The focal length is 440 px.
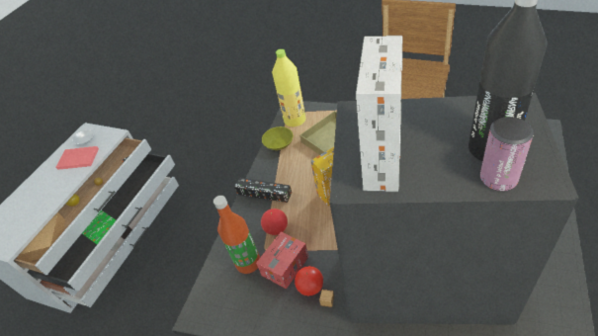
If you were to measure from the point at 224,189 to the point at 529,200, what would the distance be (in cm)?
230.7

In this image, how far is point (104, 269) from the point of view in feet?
7.658

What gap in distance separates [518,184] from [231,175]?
233.8cm

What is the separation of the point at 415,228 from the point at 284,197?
27.35 inches

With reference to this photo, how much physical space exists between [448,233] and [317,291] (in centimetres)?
49.4

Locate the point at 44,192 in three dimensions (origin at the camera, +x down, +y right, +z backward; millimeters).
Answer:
(122, -1272, -2328)

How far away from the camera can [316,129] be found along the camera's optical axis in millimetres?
1688

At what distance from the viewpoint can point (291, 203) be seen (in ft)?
4.825

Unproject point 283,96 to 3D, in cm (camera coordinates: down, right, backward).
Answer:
(-26.5, -5.6, -163.2)

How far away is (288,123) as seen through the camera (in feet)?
5.676

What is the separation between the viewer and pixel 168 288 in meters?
2.423

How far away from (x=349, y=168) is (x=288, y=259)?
0.490 m

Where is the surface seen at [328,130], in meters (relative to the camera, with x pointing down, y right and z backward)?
(-0.143, 0.116, -1.683)

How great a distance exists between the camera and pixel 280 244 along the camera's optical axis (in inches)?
50.22

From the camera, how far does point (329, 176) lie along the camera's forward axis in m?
1.347

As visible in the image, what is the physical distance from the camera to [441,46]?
2.588 metres

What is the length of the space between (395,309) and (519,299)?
0.293 m

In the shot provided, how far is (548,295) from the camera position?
1108 mm
